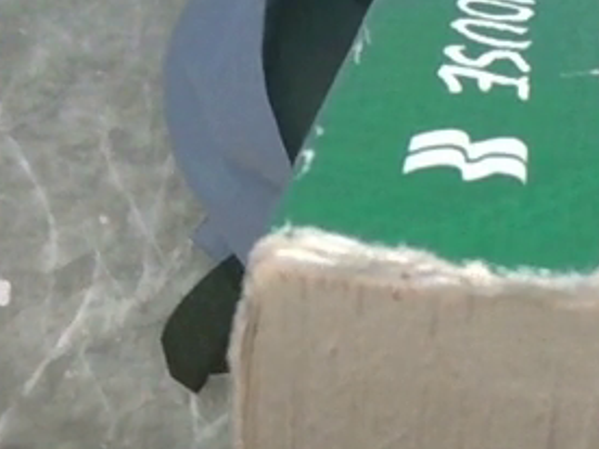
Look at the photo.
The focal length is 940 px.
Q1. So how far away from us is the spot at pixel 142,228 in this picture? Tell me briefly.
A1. Roughly 44.6 cm from the viewpoint.

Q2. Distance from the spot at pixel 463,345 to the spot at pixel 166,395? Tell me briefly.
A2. Around 37.4 cm, point to point.

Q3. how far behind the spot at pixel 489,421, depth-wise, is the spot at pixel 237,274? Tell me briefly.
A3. Just about 35.0 cm.

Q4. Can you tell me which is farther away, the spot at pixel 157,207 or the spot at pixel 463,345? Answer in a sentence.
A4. The spot at pixel 157,207 lies farther out.

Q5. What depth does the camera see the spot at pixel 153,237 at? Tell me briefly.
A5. Roughly 44.5 cm from the viewpoint.

